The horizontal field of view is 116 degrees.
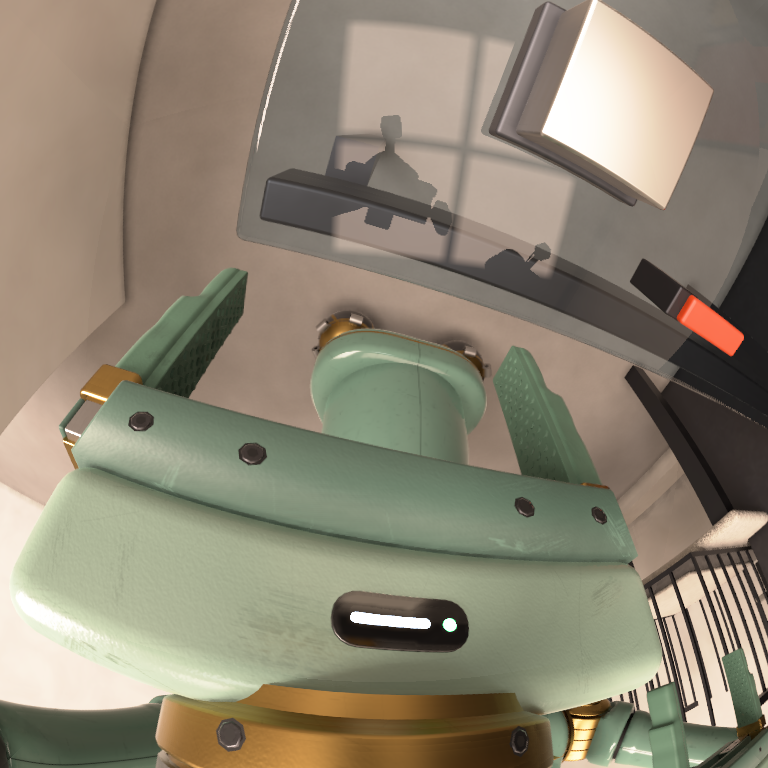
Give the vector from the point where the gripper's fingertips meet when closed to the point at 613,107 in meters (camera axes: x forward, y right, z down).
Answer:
(-0.023, 0.116, -0.114)

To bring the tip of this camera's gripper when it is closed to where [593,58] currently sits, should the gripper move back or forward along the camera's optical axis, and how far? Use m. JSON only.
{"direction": "back", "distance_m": 0.037}

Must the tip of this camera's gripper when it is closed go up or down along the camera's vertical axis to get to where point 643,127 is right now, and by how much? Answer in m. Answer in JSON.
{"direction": "up", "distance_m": 0.109}

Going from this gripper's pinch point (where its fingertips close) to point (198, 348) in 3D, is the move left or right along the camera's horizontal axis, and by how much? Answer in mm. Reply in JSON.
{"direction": "left", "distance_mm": 53}

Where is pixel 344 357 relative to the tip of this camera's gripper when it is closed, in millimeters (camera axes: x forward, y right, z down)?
(724, -90, -39)

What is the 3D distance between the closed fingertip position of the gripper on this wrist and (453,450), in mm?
636

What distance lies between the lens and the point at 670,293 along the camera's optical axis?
8.11 inches

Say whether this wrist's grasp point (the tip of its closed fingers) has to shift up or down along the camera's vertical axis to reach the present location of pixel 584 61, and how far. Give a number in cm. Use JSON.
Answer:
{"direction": "up", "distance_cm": 13.1}

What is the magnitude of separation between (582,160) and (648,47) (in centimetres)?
8.1

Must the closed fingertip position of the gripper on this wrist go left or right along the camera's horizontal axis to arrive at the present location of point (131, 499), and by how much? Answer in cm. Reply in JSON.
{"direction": "left", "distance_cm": 3.4}

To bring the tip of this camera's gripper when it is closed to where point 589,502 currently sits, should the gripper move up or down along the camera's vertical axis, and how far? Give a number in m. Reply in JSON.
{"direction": "down", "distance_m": 0.049}

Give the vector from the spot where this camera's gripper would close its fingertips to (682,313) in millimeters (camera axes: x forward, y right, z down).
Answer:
(53, 210, -26)

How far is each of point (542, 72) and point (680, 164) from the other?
0.092 m

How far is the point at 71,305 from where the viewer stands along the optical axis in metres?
0.753

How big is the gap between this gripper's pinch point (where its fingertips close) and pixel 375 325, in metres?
0.973

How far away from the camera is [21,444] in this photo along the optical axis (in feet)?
5.230

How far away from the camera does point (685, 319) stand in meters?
0.203

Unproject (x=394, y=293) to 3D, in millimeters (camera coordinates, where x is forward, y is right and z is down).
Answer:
(1047, 30, -255)

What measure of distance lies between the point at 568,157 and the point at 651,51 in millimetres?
84

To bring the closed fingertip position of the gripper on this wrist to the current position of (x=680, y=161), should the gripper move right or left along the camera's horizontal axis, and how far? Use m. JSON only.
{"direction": "right", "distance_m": 0.165}
